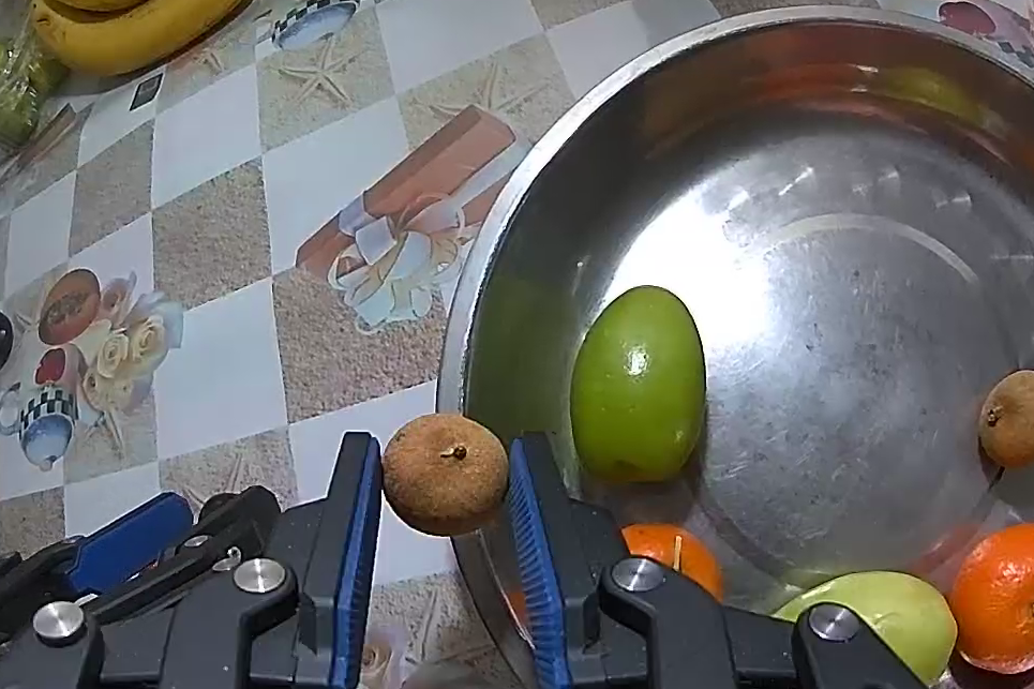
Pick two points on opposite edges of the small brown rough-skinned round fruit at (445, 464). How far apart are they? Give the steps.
Physical size ≈ 2.5 cm
Edge pixels: (445, 414), (445, 535)
Size in the image = 535 − 414 = 121 px
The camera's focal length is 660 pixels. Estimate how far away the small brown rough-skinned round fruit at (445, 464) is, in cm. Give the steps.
Distance from the camera = focal length × physical size / size in the image = 660 × 2.5 / 121 = 13.6 cm
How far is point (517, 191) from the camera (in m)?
0.19
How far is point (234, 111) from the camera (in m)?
0.30
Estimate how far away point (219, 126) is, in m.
0.30
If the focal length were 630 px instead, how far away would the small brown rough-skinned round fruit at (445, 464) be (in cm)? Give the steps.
Distance from the camera = focal length × physical size / size in the image = 630 × 2.5 / 121 = 13.0 cm
